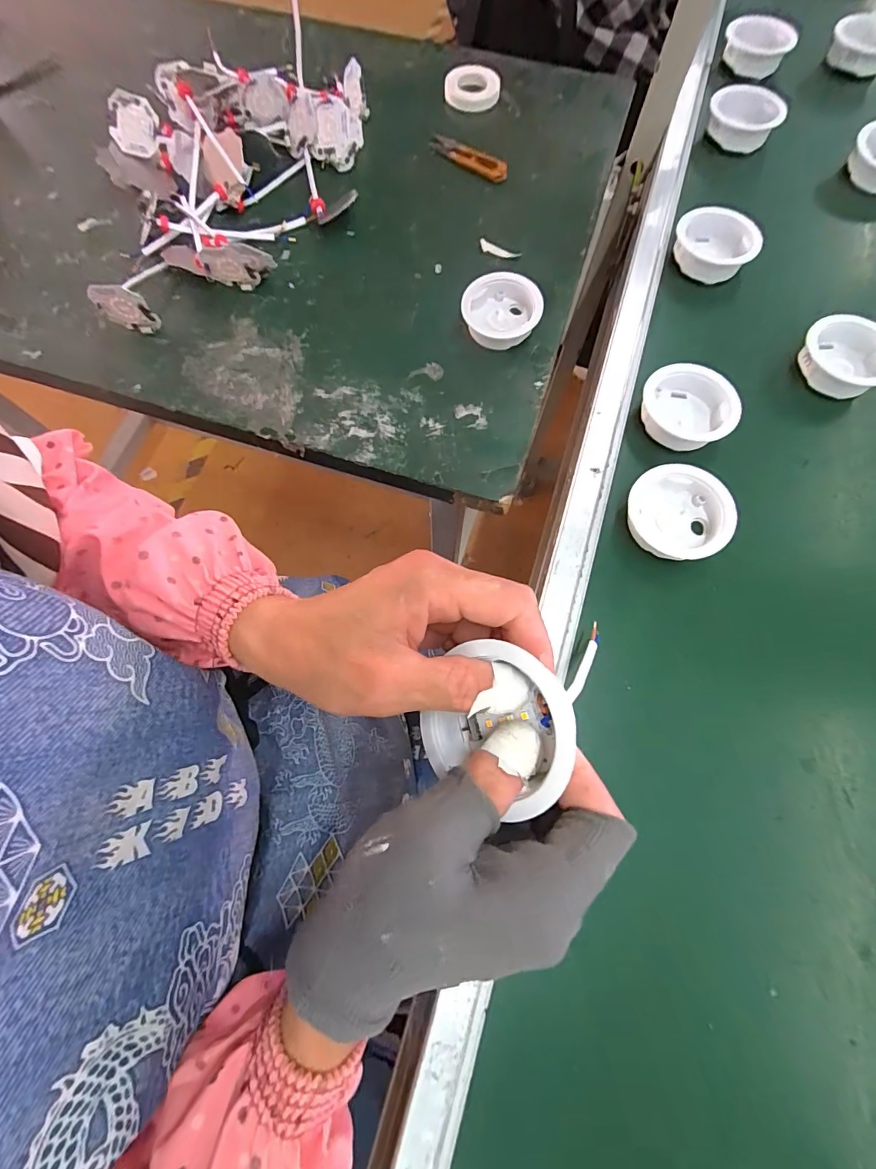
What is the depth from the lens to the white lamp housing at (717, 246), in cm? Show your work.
Opposite edges: (672, 245), (762, 245)
Physical size parallel to the image plane ≈ 8.3 cm
Apparent size = 762 − 672 = 90 px
Focal length ≈ 440 px
Depth = focal length × physical size ÷ apparent size = 440 × 8.3 ÷ 90 = 40.6 cm
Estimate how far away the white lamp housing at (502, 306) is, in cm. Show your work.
Opposite edges: (460, 309), (543, 309)
Physical size parallel to the image plane ≈ 7.8 cm
Apparent size = 543 − 460 = 83 px
Depth = focal length × physical size ÷ apparent size = 440 × 7.8 ÷ 83 = 41.3 cm
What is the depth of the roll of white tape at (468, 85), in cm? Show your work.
Opposite edges: (443, 88), (500, 88)
Physical size parallel to the image plane ≈ 6.7 cm
Apparent size = 500 − 443 = 57 px
Depth = focal length × physical size ÷ apparent size = 440 × 6.7 ÷ 57 = 51.7 cm
